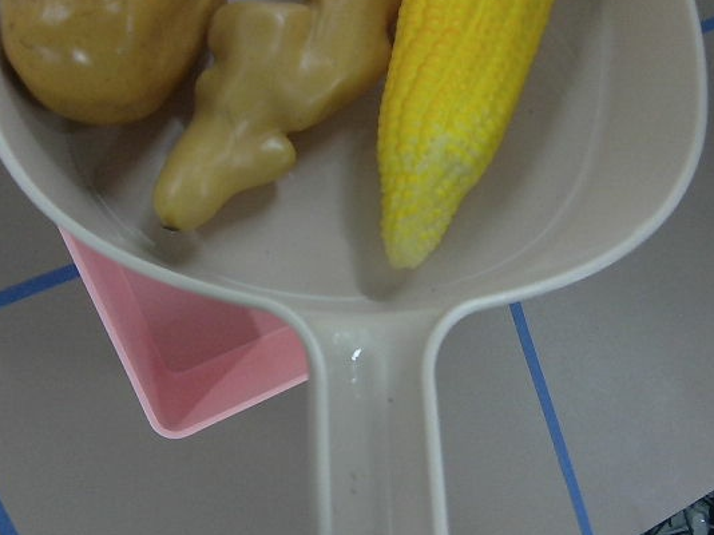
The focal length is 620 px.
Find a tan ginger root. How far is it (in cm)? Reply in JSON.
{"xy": [266, 95], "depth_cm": 17.5}
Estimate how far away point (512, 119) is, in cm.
20.8
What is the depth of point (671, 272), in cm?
54.0
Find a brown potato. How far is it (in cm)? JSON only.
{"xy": [106, 30], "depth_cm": 16.0}
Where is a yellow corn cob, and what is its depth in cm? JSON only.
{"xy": [465, 95], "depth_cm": 17.4}
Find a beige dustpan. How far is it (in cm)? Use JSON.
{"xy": [379, 430], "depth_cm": 13.3}
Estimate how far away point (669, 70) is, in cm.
18.6
